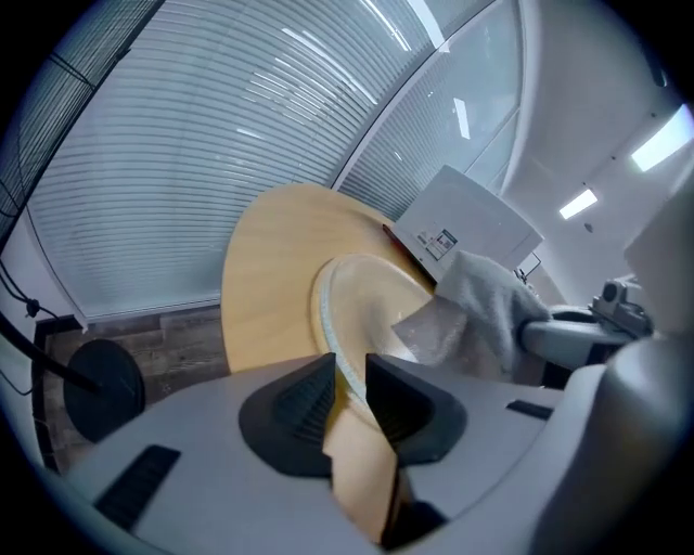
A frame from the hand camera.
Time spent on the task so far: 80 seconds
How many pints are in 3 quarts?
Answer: 6 pints
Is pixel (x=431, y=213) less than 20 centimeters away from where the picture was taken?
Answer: no
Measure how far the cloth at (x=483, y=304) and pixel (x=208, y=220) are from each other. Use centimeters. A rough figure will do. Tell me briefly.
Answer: roughly 70 centimeters
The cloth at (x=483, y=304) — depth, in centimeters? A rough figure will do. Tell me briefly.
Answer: 11 centimeters or so.
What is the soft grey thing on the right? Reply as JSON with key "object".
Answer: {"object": "cloth"}
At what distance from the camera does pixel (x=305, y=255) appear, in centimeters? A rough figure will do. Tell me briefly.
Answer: It's roughly 18 centimeters from the lens.
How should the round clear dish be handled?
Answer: Grip it gently by the rim and keep it level, as it may be breakable.
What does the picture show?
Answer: A gripper's view of a wooden table by a wall with blinds, where a robot arm holds a grey cloth near a round, clear dish.
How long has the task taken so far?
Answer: The task has taken 80 seconds so far.
